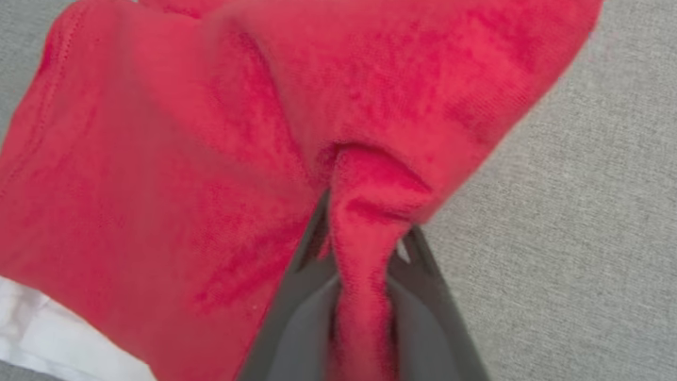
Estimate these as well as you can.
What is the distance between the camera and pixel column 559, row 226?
209 mm.
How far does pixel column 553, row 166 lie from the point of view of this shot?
217 mm.
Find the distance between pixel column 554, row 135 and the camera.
221 mm.
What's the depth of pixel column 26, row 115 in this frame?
196 mm.
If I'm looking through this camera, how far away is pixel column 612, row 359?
195 mm.
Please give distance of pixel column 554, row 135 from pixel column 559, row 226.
45 mm.
